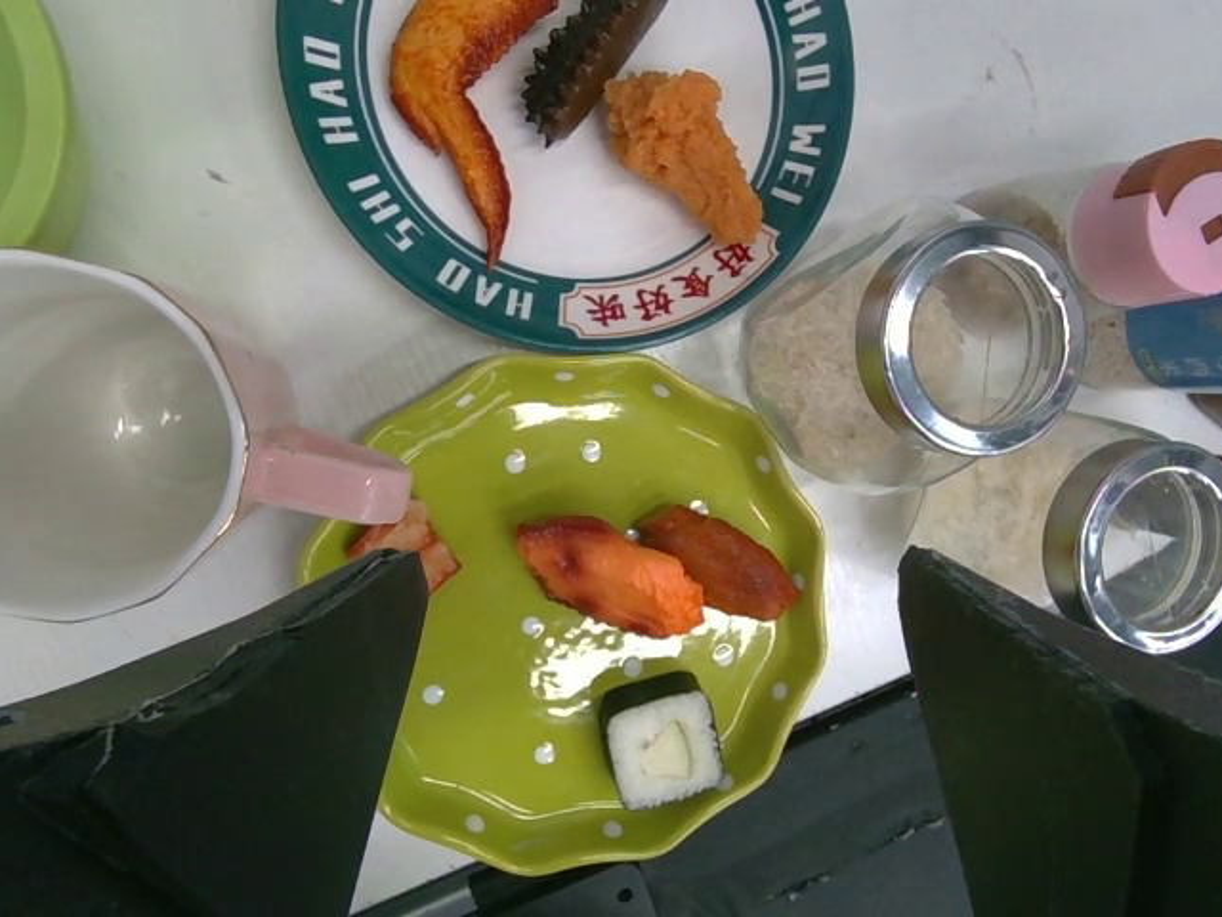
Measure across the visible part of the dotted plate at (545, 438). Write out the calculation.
Real size ≈ 19.0 cm
Edges: (589, 358), (610, 860)
Size in pixels = √((610 - 589)² + (860 - 358)²) = 502 px
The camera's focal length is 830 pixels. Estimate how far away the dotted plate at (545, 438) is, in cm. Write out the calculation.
Depth = focal length · real size / size in pixels = 830 · 19.0 / 502 = 31.4 cm
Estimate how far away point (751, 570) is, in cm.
31.5
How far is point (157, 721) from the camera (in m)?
0.074
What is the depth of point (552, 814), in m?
0.320
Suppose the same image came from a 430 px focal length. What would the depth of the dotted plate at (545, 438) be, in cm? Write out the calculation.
Depth = focal length · real size / size in pixels = 430 · 19.0 / 502 = 16.3 cm
